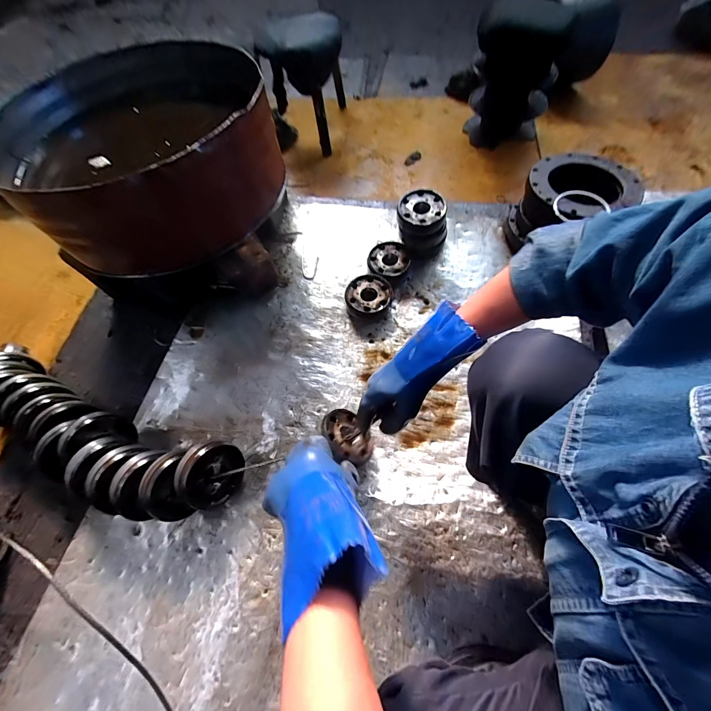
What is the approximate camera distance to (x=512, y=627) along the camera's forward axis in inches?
21.11

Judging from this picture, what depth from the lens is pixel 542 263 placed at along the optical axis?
34.8 cm

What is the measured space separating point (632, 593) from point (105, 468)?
0.725m

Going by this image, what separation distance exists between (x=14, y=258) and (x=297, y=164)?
2.990 feet

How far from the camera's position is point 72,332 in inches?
32.33

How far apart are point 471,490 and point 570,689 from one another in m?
0.411

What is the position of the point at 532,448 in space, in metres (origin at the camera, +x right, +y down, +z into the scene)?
(0.145, 0.077, 0.261)

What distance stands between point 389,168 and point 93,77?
737 mm

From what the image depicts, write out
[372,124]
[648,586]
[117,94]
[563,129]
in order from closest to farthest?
[648,586]
[117,94]
[563,129]
[372,124]

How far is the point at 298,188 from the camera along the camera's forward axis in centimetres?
99.3

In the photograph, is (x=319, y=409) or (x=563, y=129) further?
(x=563, y=129)

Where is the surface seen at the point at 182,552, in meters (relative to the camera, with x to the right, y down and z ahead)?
(-0.328, 0.374, 0.605)

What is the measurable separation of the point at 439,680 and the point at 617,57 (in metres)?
1.477

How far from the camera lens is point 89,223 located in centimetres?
55.3

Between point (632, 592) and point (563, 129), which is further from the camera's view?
point (563, 129)

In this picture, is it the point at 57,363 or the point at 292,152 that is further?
the point at 292,152

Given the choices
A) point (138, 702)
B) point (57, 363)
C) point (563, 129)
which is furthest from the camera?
point (563, 129)

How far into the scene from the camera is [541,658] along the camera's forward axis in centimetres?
32.1

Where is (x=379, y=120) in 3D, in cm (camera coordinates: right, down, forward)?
(7.9, -75.6, 102.4)

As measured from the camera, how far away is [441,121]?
0.978 meters

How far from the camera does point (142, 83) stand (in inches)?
28.11

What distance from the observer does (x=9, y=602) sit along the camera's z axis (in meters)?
0.582

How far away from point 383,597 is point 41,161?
108.6 centimetres
